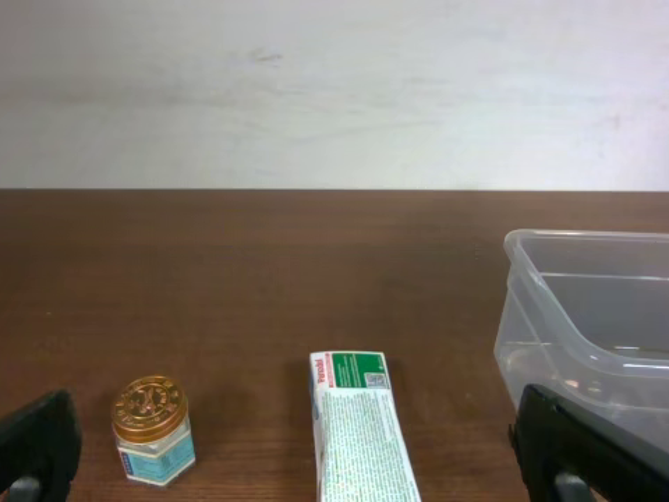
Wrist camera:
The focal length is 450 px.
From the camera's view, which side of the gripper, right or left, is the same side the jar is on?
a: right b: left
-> b
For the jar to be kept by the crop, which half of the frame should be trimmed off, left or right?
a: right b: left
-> a
